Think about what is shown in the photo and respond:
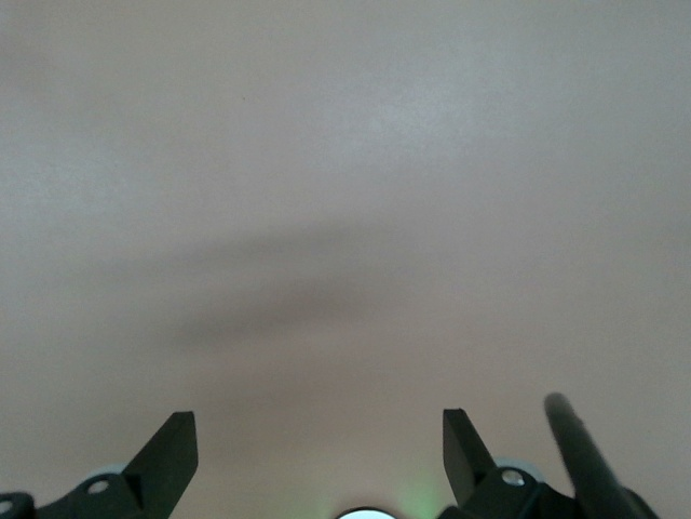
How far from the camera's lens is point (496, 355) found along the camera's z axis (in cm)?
63.8

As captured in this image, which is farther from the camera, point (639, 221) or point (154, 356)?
point (154, 356)

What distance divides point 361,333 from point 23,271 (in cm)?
51.5

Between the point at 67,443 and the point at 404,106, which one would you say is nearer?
the point at 404,106

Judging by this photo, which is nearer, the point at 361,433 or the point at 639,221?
the point at 639,221

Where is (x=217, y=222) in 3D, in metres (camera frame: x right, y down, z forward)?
(-0.188, -0.056, 0.601)

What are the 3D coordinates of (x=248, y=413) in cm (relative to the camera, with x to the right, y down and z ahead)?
(-15.8, 24.3, 66.4)

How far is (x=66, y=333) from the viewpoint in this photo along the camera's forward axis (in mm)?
639

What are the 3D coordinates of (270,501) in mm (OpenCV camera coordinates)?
(-131, 405, 700)

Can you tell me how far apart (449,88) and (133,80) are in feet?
1.404

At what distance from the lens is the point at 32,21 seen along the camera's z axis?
0.548 meters

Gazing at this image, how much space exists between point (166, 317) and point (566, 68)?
2.180 ft

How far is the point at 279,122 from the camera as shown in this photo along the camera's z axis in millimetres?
571

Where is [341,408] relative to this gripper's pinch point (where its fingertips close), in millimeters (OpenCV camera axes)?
(1, 173, 497)

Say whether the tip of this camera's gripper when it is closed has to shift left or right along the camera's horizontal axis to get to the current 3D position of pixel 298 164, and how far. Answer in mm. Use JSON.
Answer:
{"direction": "left", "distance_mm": 58}

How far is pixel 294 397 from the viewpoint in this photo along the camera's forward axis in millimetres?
657

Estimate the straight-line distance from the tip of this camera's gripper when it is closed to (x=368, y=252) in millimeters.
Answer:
451

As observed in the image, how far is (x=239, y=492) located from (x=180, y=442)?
2.176 feet

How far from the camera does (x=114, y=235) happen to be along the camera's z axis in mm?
607

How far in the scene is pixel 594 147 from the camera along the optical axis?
0.570 meters

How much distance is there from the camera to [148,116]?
1.875 ft

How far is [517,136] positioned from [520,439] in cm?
47.0

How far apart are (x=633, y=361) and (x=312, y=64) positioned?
0.644 metres

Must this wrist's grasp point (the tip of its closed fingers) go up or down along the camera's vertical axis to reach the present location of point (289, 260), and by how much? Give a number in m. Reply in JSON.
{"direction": "up", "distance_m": 0.061}

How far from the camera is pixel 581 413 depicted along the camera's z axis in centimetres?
65.6
